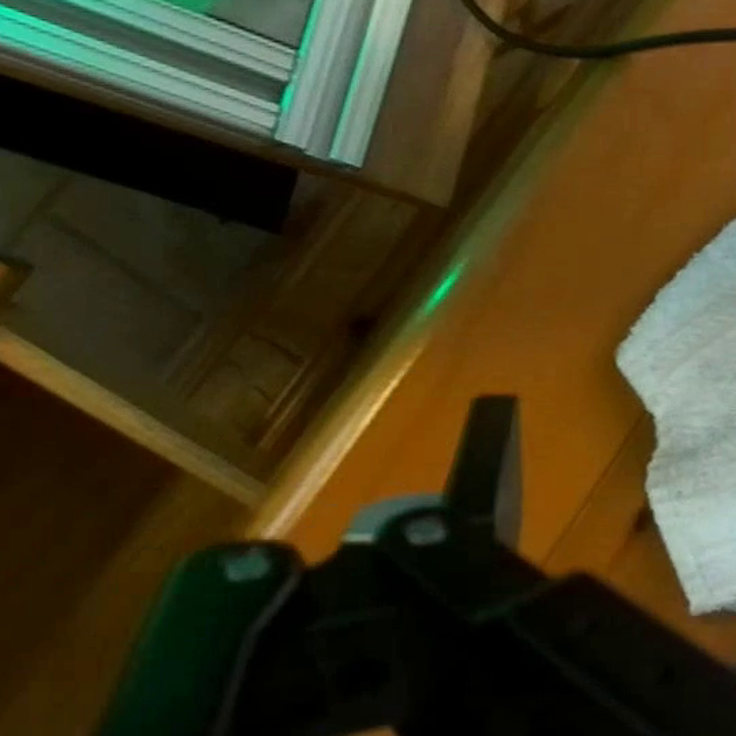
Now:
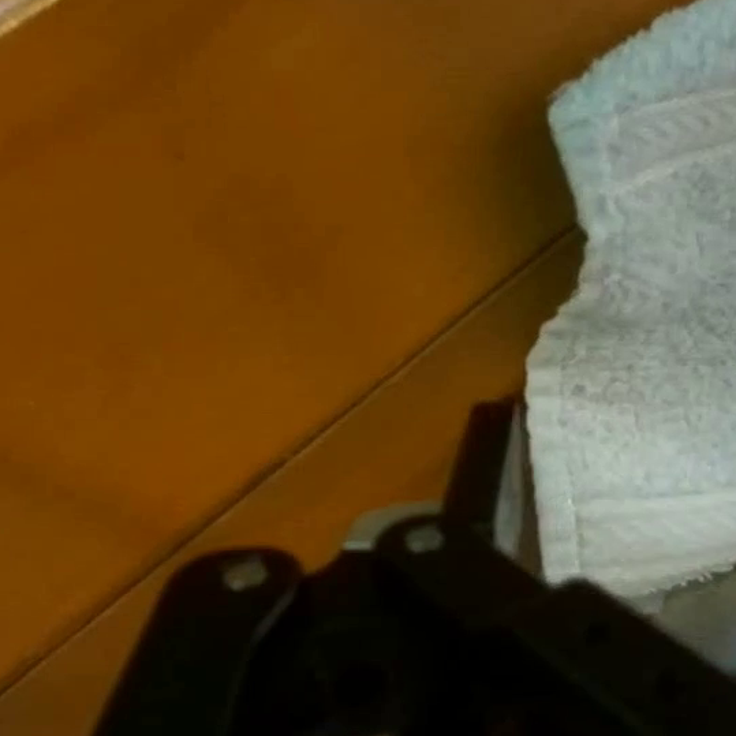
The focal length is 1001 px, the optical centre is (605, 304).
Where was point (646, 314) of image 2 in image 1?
[701, 443]
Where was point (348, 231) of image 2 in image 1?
[537, 448]
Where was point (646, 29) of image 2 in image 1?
[652, 302]
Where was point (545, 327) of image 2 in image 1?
[649, 466]
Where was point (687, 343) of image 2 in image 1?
[732, 450]
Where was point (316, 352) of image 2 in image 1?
[538, 514]
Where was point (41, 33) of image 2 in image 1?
[387, 407]
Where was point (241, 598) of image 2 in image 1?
on the gripper
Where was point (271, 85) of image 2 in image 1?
[484, 393]
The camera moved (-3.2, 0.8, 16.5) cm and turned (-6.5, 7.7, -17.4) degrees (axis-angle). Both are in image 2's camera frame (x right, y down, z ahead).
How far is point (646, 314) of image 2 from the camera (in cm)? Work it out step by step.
Match in image 1: (701, 443)
Lens distortion: small
Corrected for the turn = (701, 443) rotated by (6.5, -7.7, 17.4) degrees = (539, 332)
Disparity in x = 539 − 646 = -107 px
Pixels from centre = 539 − 605 = -66 px
Depth = (focal length × move right − pixels from centre × move ahead) / disparity = (1001 × (-3.2) − (-66) × 16.5) / (-107) = (-3203.2 − (-1089)) / (-107) = -2114.2 / (-107) = 19.8 cm
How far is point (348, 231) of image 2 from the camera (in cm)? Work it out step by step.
Match in image 1: (537, 448)
Lens distortion: small
Corrected for the turn = (537, 448) rotated by (6.5, -7.7, 17.4) degrees = (379, 289)
Disparity in y = 289 − 231 = 58 px
Pixels from centre = 289 − 304 = -15 px
Depth = (focal length × move down − pixels from centre × move ahead) / disparity = (1001 × 0.8 − (-15) × 16.5) / 58 = (800.8 − (-247.5)) / 58 = 1048.3 / 58 = 18.1 cm
